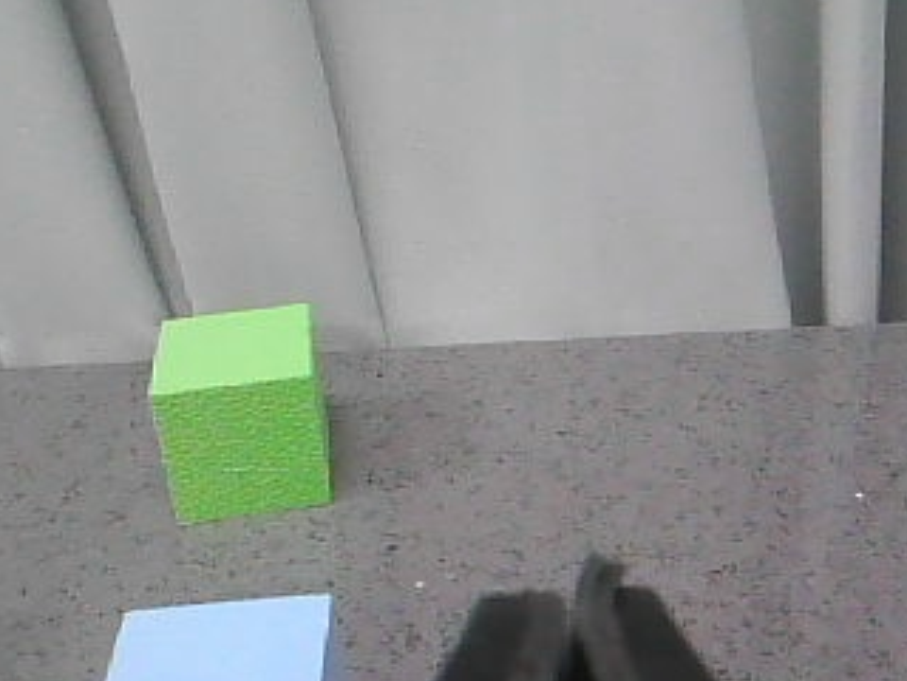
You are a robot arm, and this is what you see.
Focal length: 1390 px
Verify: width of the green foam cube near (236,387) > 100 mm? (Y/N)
N.
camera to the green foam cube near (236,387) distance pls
53 cm.
